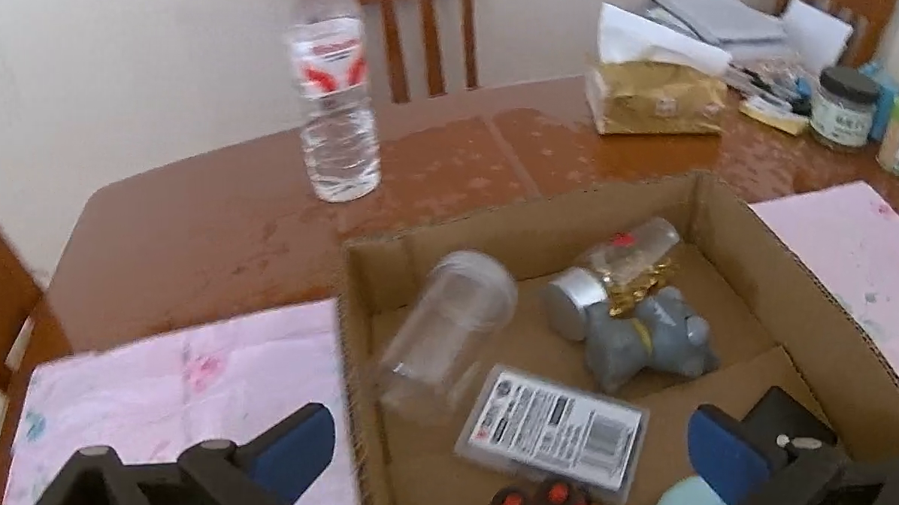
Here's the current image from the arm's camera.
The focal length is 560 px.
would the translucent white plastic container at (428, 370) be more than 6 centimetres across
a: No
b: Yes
a: No

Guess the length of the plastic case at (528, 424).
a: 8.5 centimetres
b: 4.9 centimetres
a: 8.5 centimetres

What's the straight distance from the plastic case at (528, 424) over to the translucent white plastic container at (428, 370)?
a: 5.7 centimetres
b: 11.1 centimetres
a: 5.7 centimetres

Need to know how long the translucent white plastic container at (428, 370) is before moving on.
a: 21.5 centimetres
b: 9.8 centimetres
b: 9.8 centimetres

